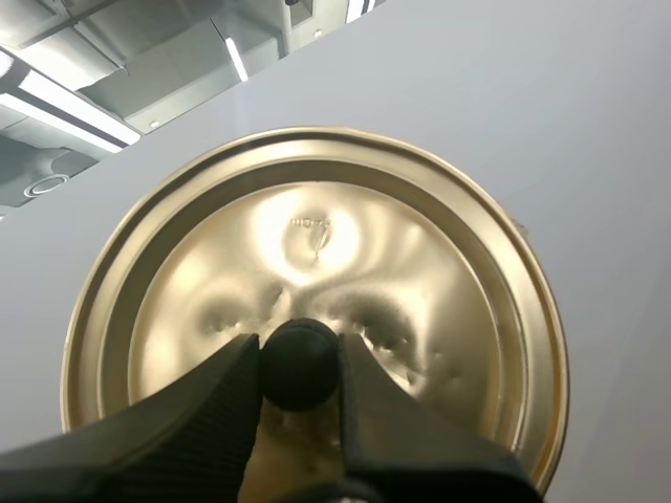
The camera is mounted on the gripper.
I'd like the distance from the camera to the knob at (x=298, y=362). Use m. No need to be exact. Its depth is about 0.12 meters.
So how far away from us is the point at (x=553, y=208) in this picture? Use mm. Depth: 437 millimeters.
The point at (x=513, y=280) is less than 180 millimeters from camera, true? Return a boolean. true
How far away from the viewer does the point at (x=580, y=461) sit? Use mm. Depth: 462 millimeters.
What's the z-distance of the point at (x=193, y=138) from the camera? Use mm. The camera is 514 millimeters from the point at (x=193, y=138).
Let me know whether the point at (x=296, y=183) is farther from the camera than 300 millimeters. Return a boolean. false
